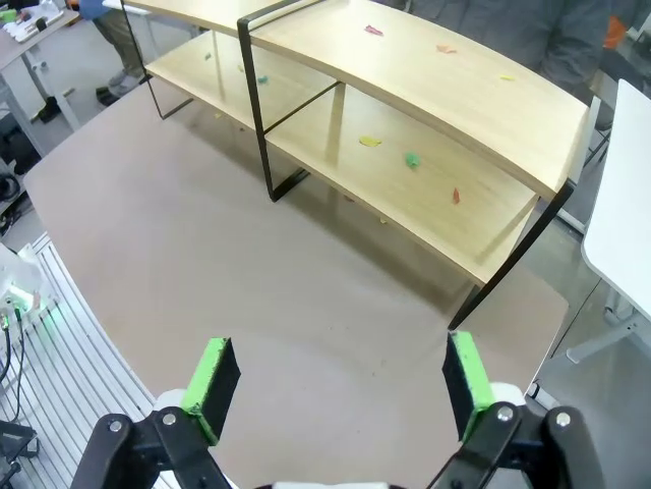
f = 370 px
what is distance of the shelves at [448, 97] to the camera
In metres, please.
It's 0.333 m away.

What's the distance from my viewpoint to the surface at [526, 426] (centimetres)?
The camera is 8.1 cm from the surface at [526, 426].

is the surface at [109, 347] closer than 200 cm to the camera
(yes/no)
yes

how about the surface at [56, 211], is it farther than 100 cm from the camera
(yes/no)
no

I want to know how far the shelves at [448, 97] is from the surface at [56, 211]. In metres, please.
About 0.822 m apart.

